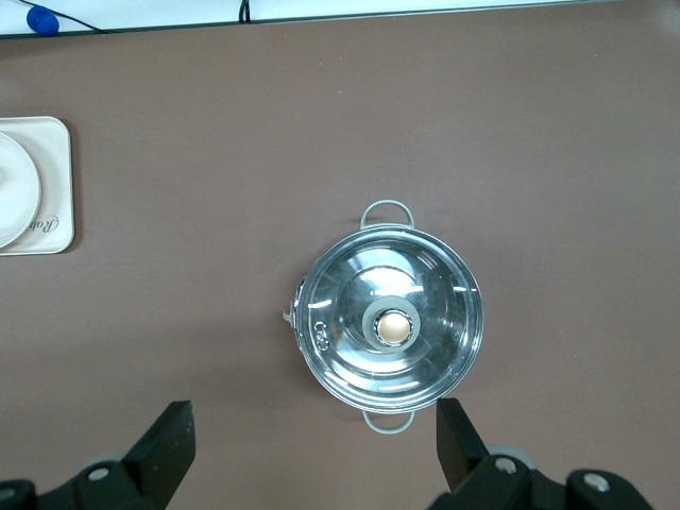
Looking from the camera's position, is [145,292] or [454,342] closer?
[454,342]

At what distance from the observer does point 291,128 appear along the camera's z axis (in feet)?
2.15

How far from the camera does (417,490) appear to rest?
0.66 metres

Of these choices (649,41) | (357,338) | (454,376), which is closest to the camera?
(454,376)

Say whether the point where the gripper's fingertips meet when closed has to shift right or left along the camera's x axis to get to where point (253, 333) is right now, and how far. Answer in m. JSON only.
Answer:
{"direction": "left", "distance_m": 0.132}

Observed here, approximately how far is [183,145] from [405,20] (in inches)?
16.06

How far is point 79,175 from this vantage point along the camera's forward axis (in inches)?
26.07

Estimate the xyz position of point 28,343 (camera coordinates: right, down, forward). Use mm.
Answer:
(-513, 142, 664)

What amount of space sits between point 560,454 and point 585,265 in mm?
305

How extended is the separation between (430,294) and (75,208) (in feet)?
1.90

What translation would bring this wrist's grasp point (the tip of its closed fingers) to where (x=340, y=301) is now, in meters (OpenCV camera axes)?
(0.008, 0.003, 0.420)

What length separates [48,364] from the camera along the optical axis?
2.179ft

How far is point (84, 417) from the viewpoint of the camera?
0.66m

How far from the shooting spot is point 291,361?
0.66 meters

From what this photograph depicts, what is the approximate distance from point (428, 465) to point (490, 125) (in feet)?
1.81

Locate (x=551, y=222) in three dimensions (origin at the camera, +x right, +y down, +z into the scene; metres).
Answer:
(0.332, -0.054, 0.650)

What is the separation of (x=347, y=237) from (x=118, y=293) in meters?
0.40

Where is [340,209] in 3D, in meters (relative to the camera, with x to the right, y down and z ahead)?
(-0.003, -0.075, 0.656)

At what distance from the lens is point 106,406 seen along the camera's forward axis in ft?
2.17

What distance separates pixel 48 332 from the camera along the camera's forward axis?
66.4 centimetres

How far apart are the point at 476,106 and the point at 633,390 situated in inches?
20.34

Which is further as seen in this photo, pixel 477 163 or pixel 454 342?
pixel 477 163

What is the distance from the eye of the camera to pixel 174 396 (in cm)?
66.1

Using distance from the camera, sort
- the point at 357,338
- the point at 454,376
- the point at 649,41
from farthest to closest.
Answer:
1. the point at 649,41
2. the point at 357,338
3. the point at 454,376

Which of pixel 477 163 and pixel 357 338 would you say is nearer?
pixel 357 338

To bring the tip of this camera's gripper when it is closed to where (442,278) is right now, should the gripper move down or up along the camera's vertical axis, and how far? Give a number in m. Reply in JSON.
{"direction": "up", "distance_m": 0.029}

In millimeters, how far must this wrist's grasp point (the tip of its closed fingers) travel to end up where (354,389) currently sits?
403
